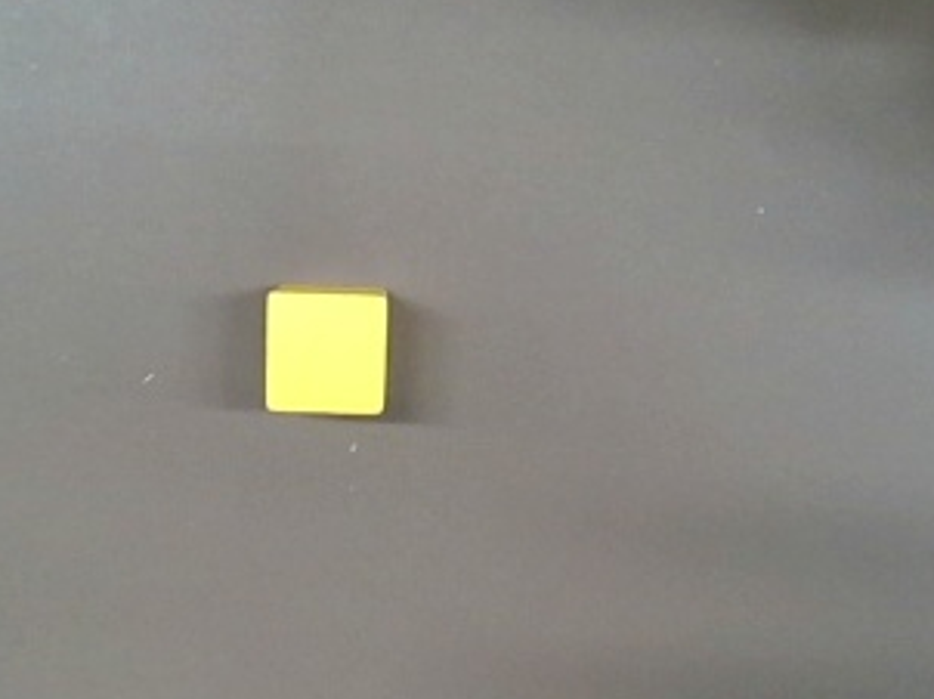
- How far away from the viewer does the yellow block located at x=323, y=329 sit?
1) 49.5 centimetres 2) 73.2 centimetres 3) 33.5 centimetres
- 1)
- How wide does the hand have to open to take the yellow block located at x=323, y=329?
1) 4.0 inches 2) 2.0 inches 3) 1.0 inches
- 2)
